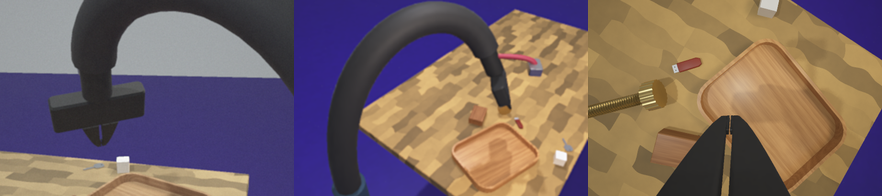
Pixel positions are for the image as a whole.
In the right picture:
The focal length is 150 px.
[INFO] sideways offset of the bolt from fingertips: 12.8 cm to the left.
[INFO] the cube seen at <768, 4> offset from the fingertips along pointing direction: 17.9 cm.
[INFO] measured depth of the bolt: 22.2 cm.
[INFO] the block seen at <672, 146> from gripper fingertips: 17.0 cm.
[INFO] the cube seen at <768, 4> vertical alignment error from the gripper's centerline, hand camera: 8.9 cm up.
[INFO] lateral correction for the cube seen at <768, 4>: 5.9 cm to the right.
